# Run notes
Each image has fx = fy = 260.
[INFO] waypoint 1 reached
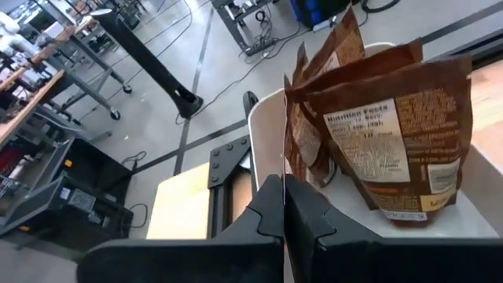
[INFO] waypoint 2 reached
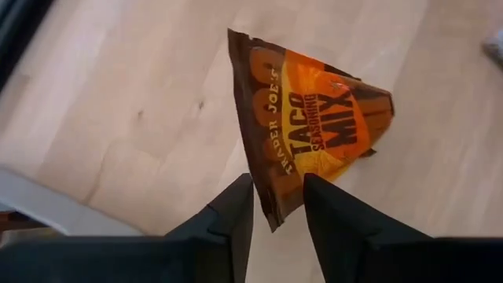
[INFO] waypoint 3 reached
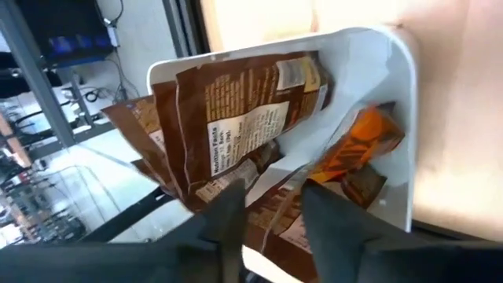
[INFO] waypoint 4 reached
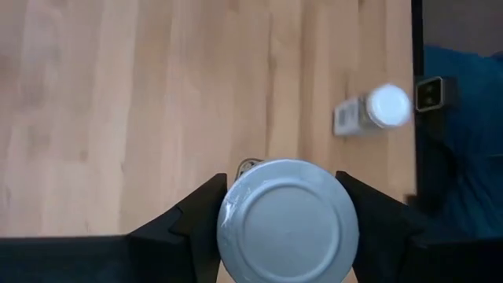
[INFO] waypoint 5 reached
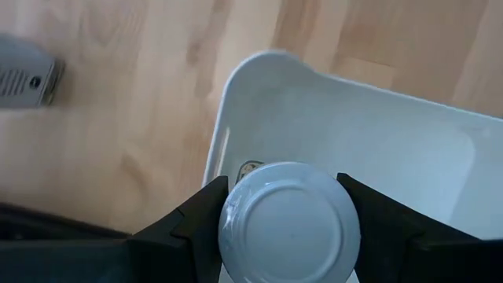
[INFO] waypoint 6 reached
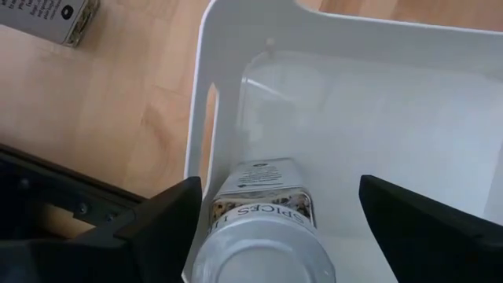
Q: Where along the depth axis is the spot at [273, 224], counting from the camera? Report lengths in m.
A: 0.08 m
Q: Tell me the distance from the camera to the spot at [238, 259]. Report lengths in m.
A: 0.08 m
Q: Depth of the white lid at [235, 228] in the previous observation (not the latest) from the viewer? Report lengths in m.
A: 0.08 m
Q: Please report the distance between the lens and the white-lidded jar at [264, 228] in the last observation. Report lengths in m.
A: 0.08 m
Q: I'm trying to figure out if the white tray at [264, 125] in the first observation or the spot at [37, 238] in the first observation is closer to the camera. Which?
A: The white tray at [264, 125] in the first observation
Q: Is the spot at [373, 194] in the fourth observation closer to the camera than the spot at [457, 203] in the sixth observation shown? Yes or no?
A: Yes
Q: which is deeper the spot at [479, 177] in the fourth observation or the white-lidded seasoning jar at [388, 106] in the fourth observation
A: The spot at [479, 177] in the fourth observation
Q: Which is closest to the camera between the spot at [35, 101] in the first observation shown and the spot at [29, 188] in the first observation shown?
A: The spot at [35, 101] in the first observation shown
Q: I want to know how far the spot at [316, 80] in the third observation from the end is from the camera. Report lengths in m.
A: 0.38 m
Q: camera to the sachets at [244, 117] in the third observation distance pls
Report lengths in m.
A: 0.16 m
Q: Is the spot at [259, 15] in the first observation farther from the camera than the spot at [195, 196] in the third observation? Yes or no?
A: Yes
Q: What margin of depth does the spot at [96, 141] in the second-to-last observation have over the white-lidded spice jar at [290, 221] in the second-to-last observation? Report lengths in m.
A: 0.12 m
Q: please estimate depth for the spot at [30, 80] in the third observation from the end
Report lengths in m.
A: 0.33 m
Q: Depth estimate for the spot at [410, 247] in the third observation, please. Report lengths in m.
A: 0.05 m
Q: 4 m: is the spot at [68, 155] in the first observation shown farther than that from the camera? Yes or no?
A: No
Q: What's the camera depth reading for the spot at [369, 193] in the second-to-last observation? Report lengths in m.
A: 0.08 m
